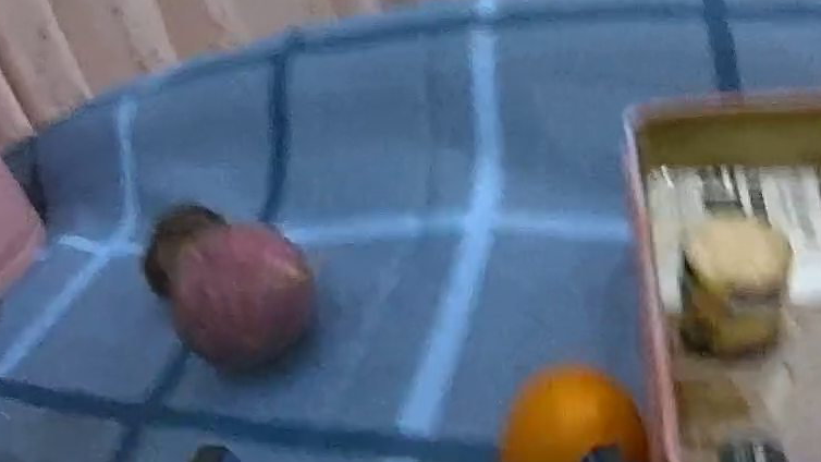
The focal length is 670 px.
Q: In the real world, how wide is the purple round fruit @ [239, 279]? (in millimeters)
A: ~48mm
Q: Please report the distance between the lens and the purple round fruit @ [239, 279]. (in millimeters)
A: ~208mm
